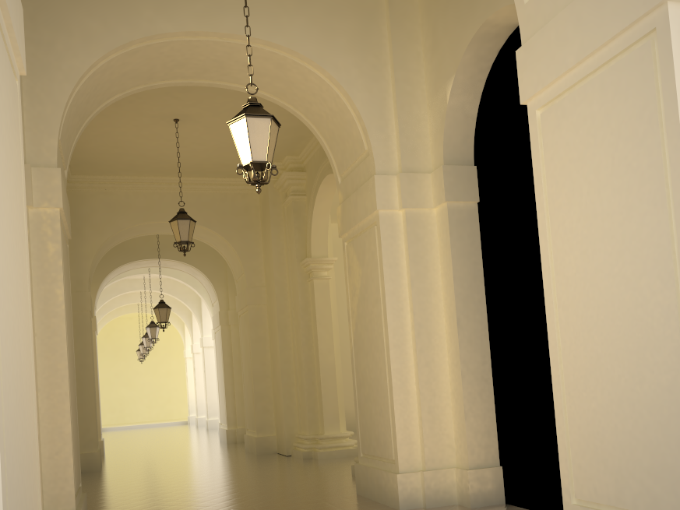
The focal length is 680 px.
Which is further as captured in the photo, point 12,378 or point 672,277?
point 672,277

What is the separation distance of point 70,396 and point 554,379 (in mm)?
4881

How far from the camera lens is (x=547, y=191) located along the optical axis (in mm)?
5215

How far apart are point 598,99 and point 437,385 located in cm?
423

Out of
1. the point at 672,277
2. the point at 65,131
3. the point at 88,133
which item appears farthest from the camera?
the point at 88,133

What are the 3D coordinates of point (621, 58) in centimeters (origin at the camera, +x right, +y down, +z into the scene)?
(176, -121, 454)

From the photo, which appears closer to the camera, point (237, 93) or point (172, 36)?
point (172, 36)

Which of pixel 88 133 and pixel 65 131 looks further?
pixel 88 133

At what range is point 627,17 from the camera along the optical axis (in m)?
4.46

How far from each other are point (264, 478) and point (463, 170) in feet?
20.6

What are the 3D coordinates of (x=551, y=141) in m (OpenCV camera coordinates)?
(1.54, -0.82, 5.19)

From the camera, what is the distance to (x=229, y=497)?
943cm

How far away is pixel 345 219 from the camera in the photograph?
9.43m

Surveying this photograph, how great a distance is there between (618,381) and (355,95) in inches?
206

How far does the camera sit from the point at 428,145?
8.65 metres

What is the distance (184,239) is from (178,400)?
3058 centimetres

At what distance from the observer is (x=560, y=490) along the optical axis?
22.0ft

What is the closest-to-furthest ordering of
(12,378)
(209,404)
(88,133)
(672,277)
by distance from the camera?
(12,378) → (672,277) → (88,133) → (209,404)

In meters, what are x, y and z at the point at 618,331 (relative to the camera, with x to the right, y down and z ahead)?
(1.81, 0.50, 4.46)

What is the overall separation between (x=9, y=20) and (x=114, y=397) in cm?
3891

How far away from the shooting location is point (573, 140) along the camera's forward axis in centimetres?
496

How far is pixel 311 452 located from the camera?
14007mm

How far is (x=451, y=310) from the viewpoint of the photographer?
8094 mm
